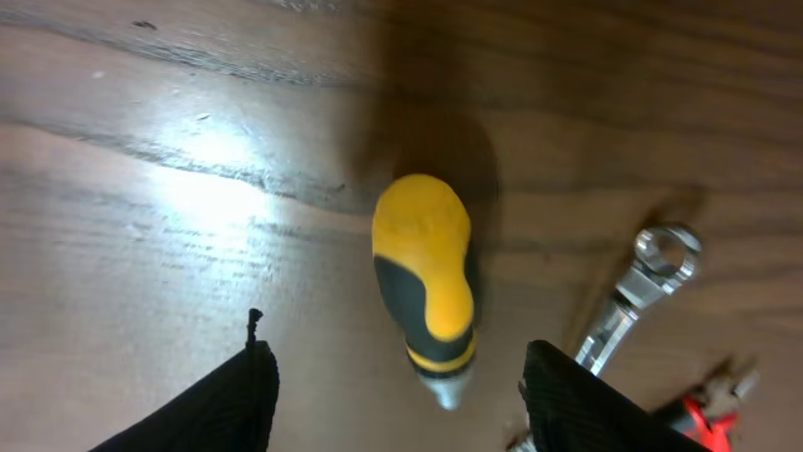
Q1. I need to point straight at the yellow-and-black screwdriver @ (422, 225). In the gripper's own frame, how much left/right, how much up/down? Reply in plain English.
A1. Aligning the claw with the yellow-and-black screwdriver @ (422, 225) in gripper coordinates takes 0.6 centimetres to the right and 3.0 centimetres up.

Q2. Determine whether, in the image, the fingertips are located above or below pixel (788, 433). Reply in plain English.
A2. In the image, the fingertips are above pixel (788, 433).

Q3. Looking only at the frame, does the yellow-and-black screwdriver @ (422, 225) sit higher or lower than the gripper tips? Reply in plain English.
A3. The yellow-and-black screwdriver @ (422, 225) is higher in the frame.

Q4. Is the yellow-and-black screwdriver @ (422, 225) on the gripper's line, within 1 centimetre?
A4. No.

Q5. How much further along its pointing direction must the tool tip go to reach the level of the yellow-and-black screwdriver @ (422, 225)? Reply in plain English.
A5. In the gripper's forward direction, the gap from the tips to the yellow-and-black screwdriver @ (422, 225) measures 1.8 centimetres.

